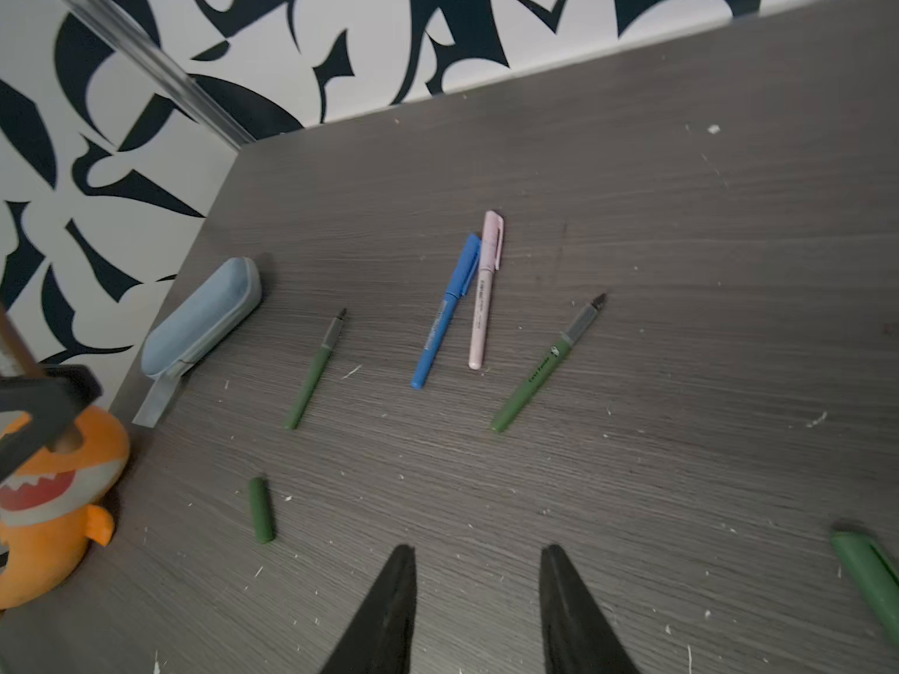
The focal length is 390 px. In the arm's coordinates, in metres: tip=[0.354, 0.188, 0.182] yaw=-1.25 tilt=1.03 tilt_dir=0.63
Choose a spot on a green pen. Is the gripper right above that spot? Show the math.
Green pen: pixel (572, 333)
Going straight down, the gripper lands at: (614, 564)
Error right in the picture ≈ -0.008 m
Error up in the picture ≈ 0.140 m
Picture right, in the arm's axes = (cos(yaw), sin(yaw)) = (cos(-1.25), sin(-1.25)) = (0.315, -0.949)
Picture up, in the arm's axes = (-sin(yaw), cos(yaw)) = (0.949, 0.315)
Move = error right × picture right + error up × picture up = -0.008 × (0.315, -0.949) + 0.140 × (0.949, 0.315) = (0.130, 0.052) m
New position = tip + move = (0.354, 0.188) + (0.130, 0.052) = (0.484, 0.240) m
Length of the move = √(0.130² + 0.052²) = 0.140 m
Lined up (within 0.02 m)? 0.140 ≥ 0.02, so no
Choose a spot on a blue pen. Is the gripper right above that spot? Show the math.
Blue pen: pixel (467, 263)
Going straight down, the gripper lands at: (614, 564)
Error right in the picture ≈ -0.093 m
Error up in the picture ≈ 0.222 m
Picture right, in the arm's axes = (cos(yaw), sin(yaw)) = (cos(-1.25), sin(-1.25)) = (0.315, -0.949)
Picture up, in the arm's axes = (-sin(yaw), cos(yaw)) = (0.949, 0.315)
Move = error right × picture right + error up × picture up = -0.093 × (0.315, -0.949) + 0.222 × (0.949, 0.315) = (0.181, 0.158) m
New position = tip + move = (0.354, 0.188) + (0.181, 0.158) = (0.535, 0.346) m
Length of the move = √(0.181² + 0.158²) = 0.240 m
Lined up (within 0.02 m)? 0.240 ≥ 0.02, so no
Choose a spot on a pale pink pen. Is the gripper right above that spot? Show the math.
Pale pink pen: pixel (494, 224)
Going straight down, the gripper lands at: (614, 564)
Error right in the picture ≈ -0.065 m
Error up in the picture ≈ 0.254 m
Picture right, in the arm's axes = (cos(yaw), sin(yaw)) = (cos(-1.25), sin(-1.25)) = (0.315, -0.949)
Picture up, in the arm's axes = (-sin(yaw), cos(yaw)) = (0.949, 0.315)
Move = error right × picture right + error up × picture up = -0.065 × (0.315, -0.949) + 0.254 × (0.949, 0.315) = (0.221, 0.142) m
New position = tip + move = (0.354, 0.188) + (0.221, 0.142) = (0.575, 0.330) m
Length of the move = √(0.221² + 0.142²) = 0.263 m
Lined up (within 0.02 m)? 0.263 ≥ 0.02, so no
